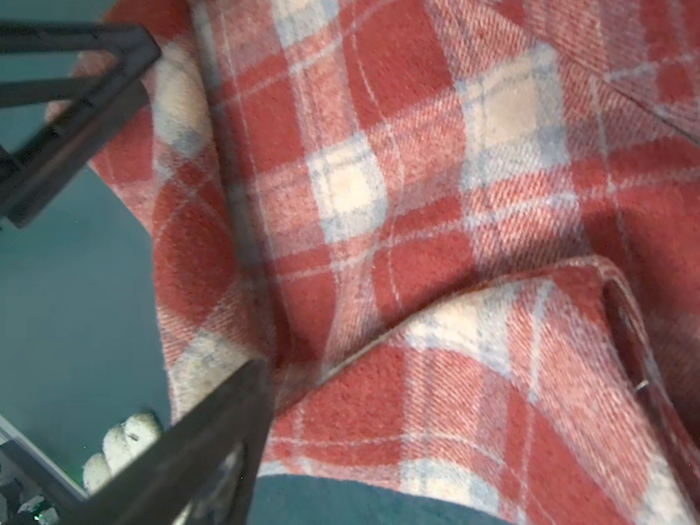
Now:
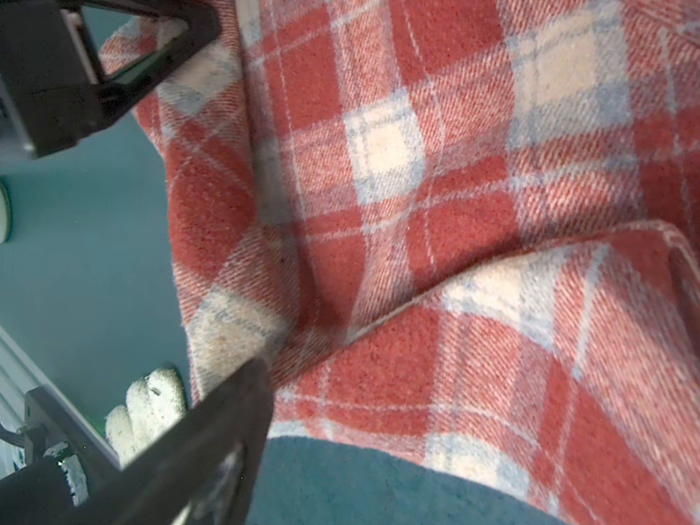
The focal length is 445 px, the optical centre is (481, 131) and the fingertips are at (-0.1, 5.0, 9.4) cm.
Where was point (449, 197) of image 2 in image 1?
[410, 237]
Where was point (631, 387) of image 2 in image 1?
[577, 411]
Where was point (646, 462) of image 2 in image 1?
[594, 477]
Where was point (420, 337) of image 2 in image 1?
[387, 374]
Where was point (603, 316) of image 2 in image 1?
[550, 347]
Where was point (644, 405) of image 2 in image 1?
[589, 426]
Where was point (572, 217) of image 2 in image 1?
[524, 251]
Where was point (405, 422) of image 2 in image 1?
[379, 454]
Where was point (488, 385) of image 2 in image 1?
[456, 412]
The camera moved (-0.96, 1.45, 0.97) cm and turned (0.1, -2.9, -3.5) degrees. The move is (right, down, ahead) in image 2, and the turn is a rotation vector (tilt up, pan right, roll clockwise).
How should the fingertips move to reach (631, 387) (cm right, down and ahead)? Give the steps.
Same point in image 1: (577, 411)
Lens distortion: small
Without the rotation = (577, 411) rotated by (-0.1, 2.9, 3.5) degrees = (583, 421)
Parallax in x = 583 − 631 = -48 px
Pixels from centre = 583 − 481 = 102 px
Depth = (focal length × move right − pixels from centre × move ahead) / parallax = (445 × (-0.96) − 102 × 0.97) / (-48) = (-427.2 − 98.94) / (-48) = -526.14 / (-48) = 11.0 cm
Right of the camera ≈ 3.7 cm
Down from the camera ≈ 6.0 cm
From the fingertips = (right, down, depth) − fingertips = (3.7, 6.0, 11.0) − (-0.1, 5.0, 9.4) = (3.8, 1.0, 1.6) cm
If I closed now, would that point be between the fingertips? maybe
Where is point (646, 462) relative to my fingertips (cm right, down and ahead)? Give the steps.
Same point in image 1: (594, 477)
Lens distortion: small
Without the rotation = (594, 477) rotated by (-0.1, 2.9, 3.5) degrees = (597, 490)
Parallax in x = 597 − 646 = -49 px
Pixels from centre = 597 − 481 = 116 px
Depth = (focal length × move right − pixels from centre × move ahead) / parallax = (445 × (-0.96) − 116 × 0.97) / (-49) = (-427.2 − 112.52) / (-49) = -539.72 / (-49) = 11.0 cm
Right of the camera ≈ 4.1 cm
Down from the camera ≈ 7.7 cm
From the fingertips = (right, down, depth) − fingertips = (4.1, 7.7, 11.0) − (-0.1, 5.0, 9.4) = (4.2, 2.7, 1.6) cm
If I closed now, would that point be between the fingertips? no
